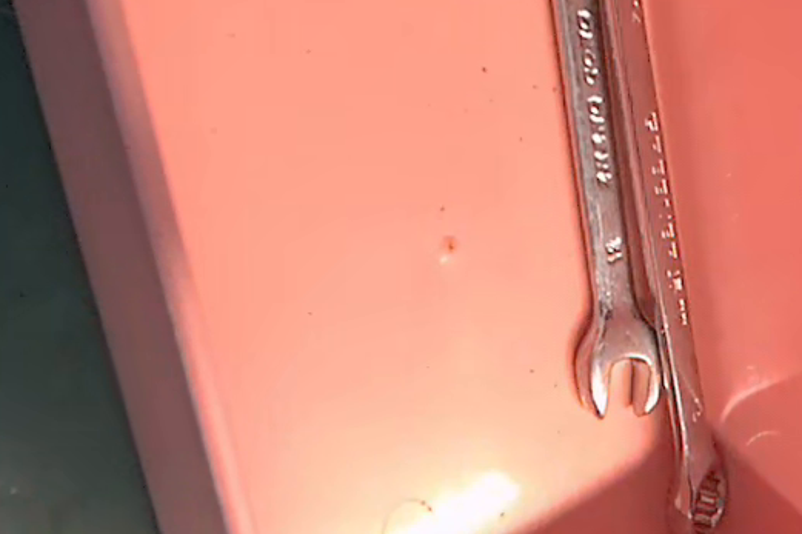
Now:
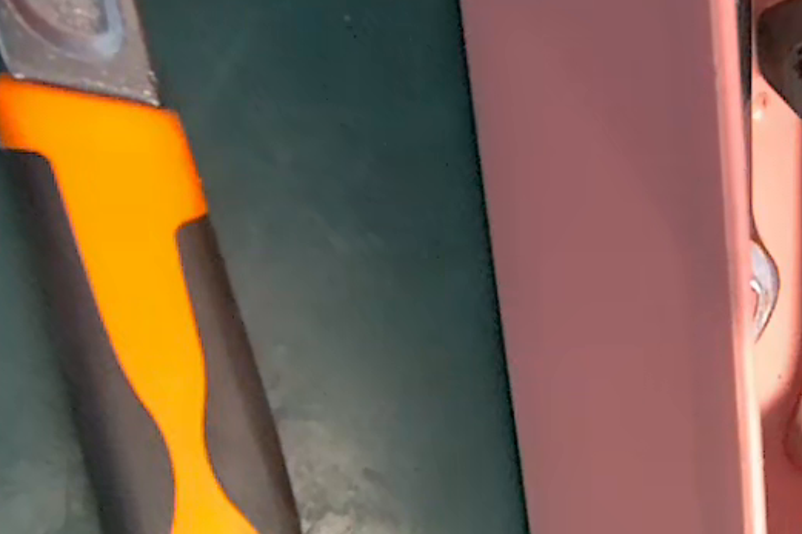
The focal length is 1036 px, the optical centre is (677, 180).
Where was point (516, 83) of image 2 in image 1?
[108, 282]
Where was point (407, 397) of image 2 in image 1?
out of view
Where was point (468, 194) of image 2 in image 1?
[103, 384]
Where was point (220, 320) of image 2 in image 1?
out of view
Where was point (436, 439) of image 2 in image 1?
out of view
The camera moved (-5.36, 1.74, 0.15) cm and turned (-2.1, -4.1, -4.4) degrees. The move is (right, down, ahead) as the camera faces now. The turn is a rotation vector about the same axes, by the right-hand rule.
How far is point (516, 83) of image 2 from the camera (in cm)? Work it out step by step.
Same point in image 1: (108, 282)
Lens distortion: small
Without the rotation = (108, 282) rotated by (2.1, 4.1, 4.4) degrees = (198, 201)
Shift in x = 198 - 516 = -318 px
Pixels from centre = 198 - 677 = -479 px
Depth = (focal length × move right - pixels from centre × move ahead) / shift = (1036 × (-5.36) - (-479) × 0.15) / (-318) = (-5552.96 - (-71.85)) / (-318) = -5481.11 / (-318) = 17.2 cm
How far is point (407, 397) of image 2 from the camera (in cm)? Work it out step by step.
Same point in image 1: out of view, so can't triangulate
Depth by eye ≈ 19.5 cm
